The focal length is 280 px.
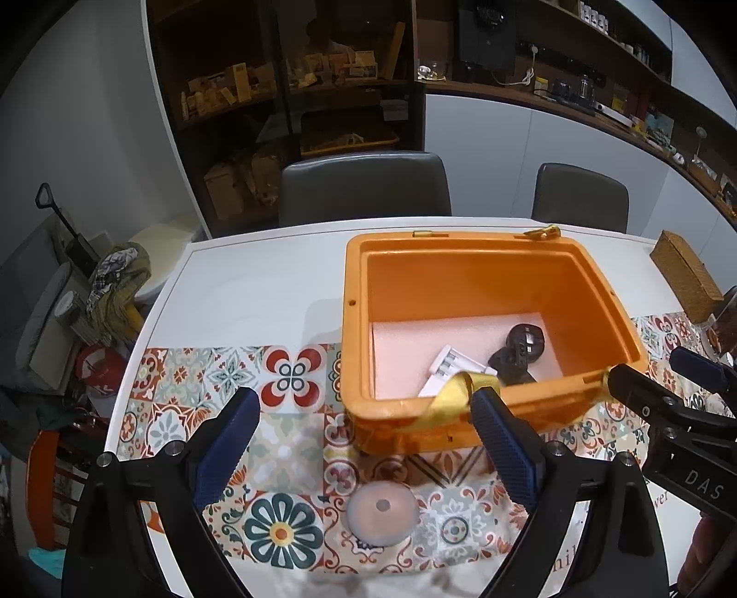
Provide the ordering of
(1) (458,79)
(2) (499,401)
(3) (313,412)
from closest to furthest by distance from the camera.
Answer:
1. (2) (499,401)
2. (3) (313,412)
3. (1) (458,79)

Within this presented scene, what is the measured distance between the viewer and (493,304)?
14.04 inches

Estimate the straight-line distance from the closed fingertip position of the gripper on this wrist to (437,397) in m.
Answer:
0.07

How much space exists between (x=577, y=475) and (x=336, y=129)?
1281 mm

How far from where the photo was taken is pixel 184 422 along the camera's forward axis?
1.019ft

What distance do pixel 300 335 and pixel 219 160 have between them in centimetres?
104.6

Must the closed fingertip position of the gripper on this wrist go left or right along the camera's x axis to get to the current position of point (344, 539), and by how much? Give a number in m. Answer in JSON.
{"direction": "left", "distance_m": 0.021}

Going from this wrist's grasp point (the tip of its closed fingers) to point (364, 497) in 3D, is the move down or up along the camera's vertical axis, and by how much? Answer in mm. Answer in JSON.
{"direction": "down", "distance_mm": 144}

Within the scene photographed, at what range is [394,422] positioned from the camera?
180 millimetres

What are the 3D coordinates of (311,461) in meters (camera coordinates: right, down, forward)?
(-0.061, 0.167, 0.284)

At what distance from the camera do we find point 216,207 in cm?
101.4

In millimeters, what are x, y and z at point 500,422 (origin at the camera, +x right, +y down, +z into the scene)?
(47, 38, 85)

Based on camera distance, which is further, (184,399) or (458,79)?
(458,79)

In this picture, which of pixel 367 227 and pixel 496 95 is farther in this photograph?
pixel 496 95

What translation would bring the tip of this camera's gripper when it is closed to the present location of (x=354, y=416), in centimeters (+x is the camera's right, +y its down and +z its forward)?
(-0.6, 3.2, 4.5)

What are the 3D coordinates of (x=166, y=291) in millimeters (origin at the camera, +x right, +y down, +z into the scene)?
(-408, -44, 479)

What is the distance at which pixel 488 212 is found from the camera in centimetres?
97.4

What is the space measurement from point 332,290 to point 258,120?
4.924 ft

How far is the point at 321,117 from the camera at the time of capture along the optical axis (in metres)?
1.01

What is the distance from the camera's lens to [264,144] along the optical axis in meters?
0.96

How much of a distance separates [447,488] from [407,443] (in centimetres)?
7.4

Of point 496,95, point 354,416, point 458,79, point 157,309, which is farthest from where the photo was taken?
point 458,79

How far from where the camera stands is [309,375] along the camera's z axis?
1.164 ft

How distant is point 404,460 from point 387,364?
4.76 inches

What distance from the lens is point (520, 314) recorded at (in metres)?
0.37

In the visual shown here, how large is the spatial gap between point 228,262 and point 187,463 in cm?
52.9
